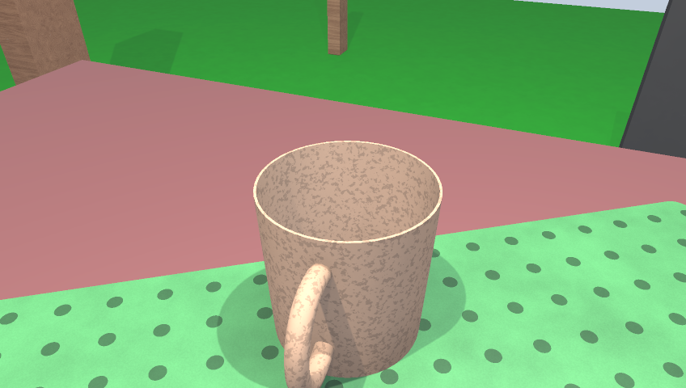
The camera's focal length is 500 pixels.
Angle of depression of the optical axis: 33 degrees
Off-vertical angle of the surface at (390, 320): 2 degrees
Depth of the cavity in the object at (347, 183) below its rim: 8 cm
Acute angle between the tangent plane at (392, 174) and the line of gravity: 2 degrees
